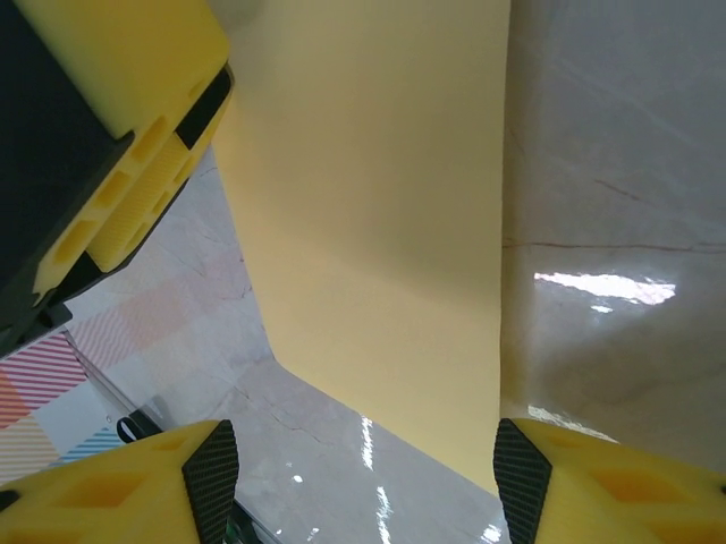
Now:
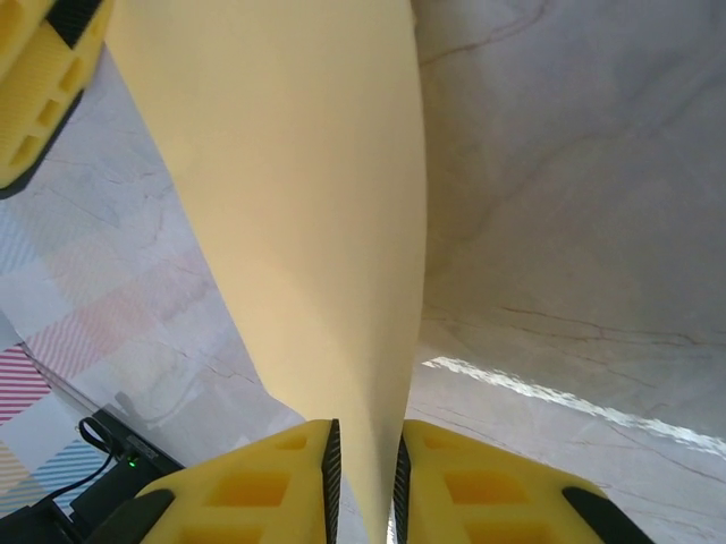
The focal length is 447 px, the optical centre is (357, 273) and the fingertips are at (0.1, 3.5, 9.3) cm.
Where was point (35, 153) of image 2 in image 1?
[143, 235]
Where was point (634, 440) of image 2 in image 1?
out of view
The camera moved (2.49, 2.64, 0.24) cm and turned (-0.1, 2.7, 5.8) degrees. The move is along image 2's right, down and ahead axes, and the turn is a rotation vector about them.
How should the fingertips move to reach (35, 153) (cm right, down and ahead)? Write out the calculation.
Match in image 1: (143, 235)
Lens distortion: small
Corrected for the turn = (143, 235) rotated by (0.1, -2.7, -5.8) degrees = (114, 257)
Disparity in y = 257 - 153 = 104 px
Pixels from centre = 257 - 273 = -16 px
Depth = (focal length * move down - pixels from centre * move ahead) / disparity = (447 * 2.64 - (-16) * 0.24) / 104 = (1180.08 - (-3.84)) / 104 = 1183.92 / 104 = 11.4 cm
Right of the camera = (x - centre x) * depth / focal length = (35 - 357) * 11.4 / 447 = -8.2 cm
Down from the camera = (y - centre y) * depth / focal length = (153 - 273) * 11.4 / 447 = -3.1 cm
Offset = (right, down, depth) - fingertips = (-8.2, -3.1, 11.4) - (0.1, 3.5, 9.3) = (-8.3, -6.6, 2.1) cm
Would closing now pinch that exact spot? no
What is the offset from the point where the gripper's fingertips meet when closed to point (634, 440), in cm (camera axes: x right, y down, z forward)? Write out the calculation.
Match in image 1: out of view, so can't triangulate
Depth by eye ≈ 8.7 cm
Right of the camera = (x - centre x) * depth / focal length = (634 - 357) * 8.7 / 447 = 5.4 cm
Down from the camera = (y - centre y) * depth / focal length = (440 - 273) * 8.7 / 447 = 3.3 cm
Offset = (right, down, depth) - fingertips = (5.4, 3.3, 8.7) - (0.1, 3.5, 9.3) = (5.3, -0.2, -0.6) cm
Would closing now pinch that exact spot? no
